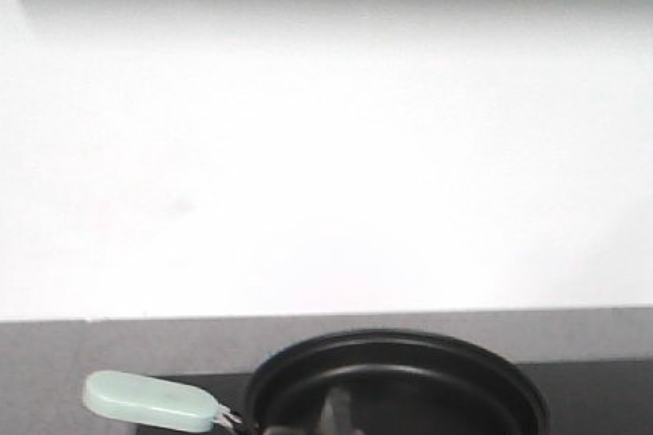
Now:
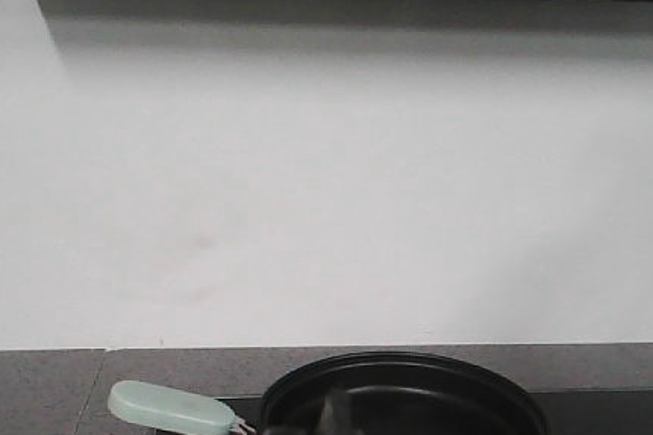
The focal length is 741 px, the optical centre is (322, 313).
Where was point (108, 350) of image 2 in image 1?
[89, 321]
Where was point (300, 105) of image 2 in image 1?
[285, 62]
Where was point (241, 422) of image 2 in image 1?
[226, 411]
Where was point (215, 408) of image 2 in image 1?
[198, 398]
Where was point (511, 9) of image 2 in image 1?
out of view
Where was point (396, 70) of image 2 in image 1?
[386, 24]
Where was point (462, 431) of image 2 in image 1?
[457, 413]
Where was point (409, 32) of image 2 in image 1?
out of view
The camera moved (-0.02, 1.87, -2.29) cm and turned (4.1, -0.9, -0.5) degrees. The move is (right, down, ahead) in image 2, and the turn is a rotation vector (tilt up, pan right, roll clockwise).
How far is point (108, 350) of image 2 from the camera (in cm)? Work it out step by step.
In image 1: (89, 321)
Lens distortion: small
Without the rotation = (89, 321) rotated by (-4.1, 0.9, 0.5) degrees = (101, 372)
Shift in y = 372 - 350 = 22 px
Pixels from centre = 372 - 313 = 59 px
Depth = (focal length * move down - pixels from centre * move ahead) / shift = (741 * 1.87 - 59 * (-2.29)) / 22 = (1385.67 - (-135.11)) / 22 = 1520.78 / 22 = 69.1 cm
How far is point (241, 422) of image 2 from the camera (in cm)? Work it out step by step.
In image 1: (226, 411)
Lens distortion: small
Without the rotation = (226, 411) rotated by (-4.1, 0.9, 0.5) degrees = (236, 465)
Shift in y = 465 - 422 = 43 px
Pixels from centre = 465 - 313 = 152 px
Depth = (focal length * move down - pixels from centre * move ahead) / shift = (741 * 1.87 - 152 * (-2.29)) / 43 = (1385.67 - (-348.08)) / 43 = 1733.75 / 43 = 40.3 cm
